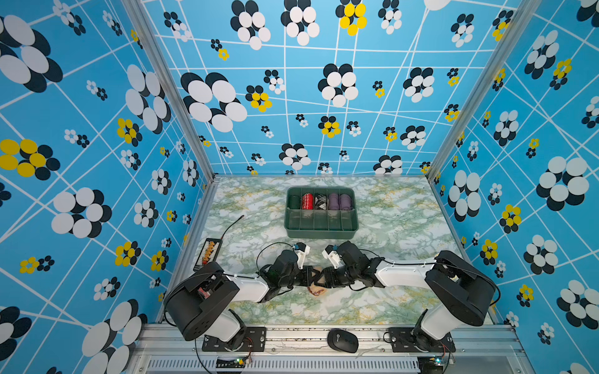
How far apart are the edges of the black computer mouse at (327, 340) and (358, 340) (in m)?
0.100
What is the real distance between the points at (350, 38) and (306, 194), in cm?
61.9
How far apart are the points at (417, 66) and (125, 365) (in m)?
1.402
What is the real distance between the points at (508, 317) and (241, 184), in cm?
120.4
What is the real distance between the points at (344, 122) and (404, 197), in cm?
47.0
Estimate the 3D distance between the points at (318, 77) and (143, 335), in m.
1.112
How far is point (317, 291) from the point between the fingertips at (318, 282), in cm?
3.5
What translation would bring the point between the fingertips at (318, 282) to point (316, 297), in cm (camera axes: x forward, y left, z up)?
-1.6, 0.7, -4.7
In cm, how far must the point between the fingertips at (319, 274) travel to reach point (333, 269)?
9.7
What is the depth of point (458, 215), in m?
1.046
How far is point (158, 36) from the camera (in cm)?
77.3
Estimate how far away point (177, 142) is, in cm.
97.4
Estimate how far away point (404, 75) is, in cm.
87.2
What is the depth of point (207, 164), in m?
1.189
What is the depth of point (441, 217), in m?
1.058
